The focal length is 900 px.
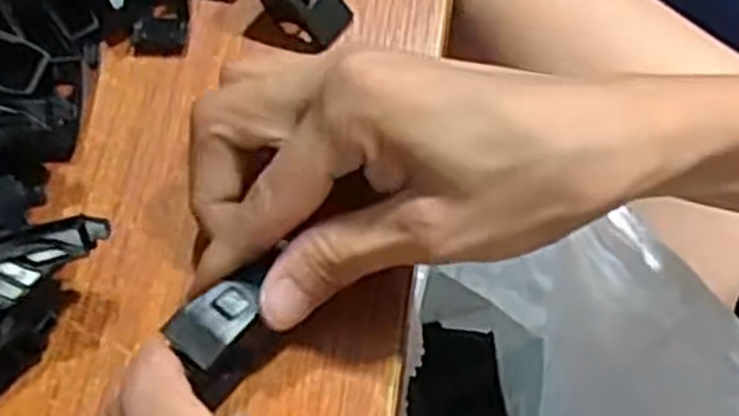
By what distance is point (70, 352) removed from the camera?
0.263 metres

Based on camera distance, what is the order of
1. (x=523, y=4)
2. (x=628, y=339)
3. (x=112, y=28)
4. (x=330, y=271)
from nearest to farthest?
(x=330, y=271) < (x=112, y=28) < (x=628, y=339) < (x=523, y=4)

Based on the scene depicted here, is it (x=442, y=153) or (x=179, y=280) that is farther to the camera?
(x=179, y=280)

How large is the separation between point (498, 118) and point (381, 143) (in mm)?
29

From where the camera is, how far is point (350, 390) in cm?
25.6

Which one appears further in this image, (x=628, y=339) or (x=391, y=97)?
(x=628, y=339)

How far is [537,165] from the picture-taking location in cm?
22.0

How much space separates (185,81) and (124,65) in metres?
0.022

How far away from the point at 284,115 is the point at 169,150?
0.062 metres

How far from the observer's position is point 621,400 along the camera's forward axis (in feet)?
1.231

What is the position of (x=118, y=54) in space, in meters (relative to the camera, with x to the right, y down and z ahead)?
(-0.085, -0.052, 0.308)

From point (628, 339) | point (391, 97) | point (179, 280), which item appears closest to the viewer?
point (391, 97)

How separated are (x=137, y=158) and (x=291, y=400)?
0.094m

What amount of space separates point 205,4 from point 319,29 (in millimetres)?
43

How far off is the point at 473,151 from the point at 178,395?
0.088 m

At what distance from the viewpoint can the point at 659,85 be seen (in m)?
0.241

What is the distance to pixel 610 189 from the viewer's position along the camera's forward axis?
22.7 centimetres

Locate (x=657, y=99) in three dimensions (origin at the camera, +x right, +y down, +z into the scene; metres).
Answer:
(0.077, -0.029, 0.238)

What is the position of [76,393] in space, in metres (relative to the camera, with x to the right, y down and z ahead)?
(-0.082, 0.052, 0.258)

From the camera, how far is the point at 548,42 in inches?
16.76

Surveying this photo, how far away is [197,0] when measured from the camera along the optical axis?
1.041 ft

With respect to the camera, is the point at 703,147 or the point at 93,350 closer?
the point at 703,147

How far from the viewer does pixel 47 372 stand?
26.0cm
